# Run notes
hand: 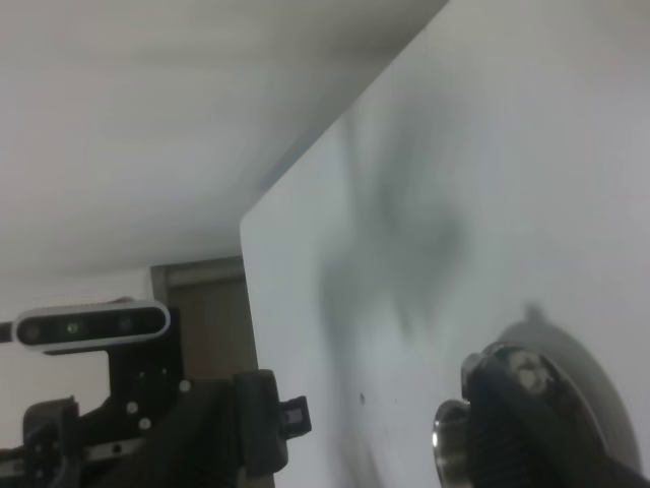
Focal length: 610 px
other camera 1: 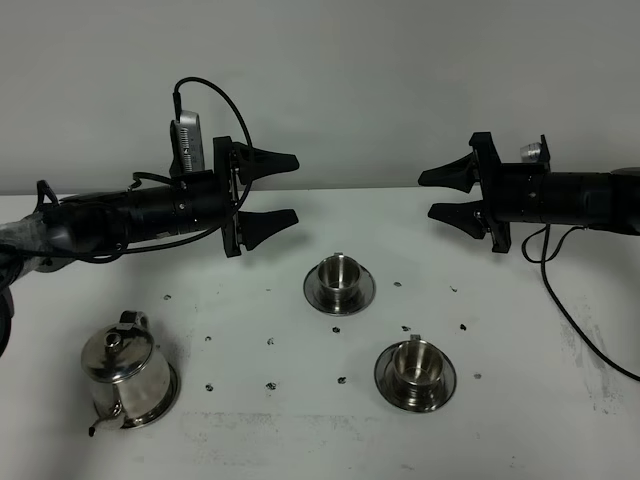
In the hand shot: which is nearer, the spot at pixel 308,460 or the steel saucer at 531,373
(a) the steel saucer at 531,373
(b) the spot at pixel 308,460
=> (a)
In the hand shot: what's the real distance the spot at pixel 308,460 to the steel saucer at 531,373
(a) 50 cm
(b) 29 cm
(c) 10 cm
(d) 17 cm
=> (a)
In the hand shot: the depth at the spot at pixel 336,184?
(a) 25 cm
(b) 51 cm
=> (b)
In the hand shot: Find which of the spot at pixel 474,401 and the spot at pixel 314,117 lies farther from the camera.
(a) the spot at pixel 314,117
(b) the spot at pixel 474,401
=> (a)
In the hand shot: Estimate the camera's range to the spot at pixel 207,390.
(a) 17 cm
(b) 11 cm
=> (b)
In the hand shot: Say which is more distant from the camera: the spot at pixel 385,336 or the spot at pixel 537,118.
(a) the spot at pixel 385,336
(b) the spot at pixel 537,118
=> (a)
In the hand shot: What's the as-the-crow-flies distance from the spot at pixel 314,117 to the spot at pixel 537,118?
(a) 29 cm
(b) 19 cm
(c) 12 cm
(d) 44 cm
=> (a)
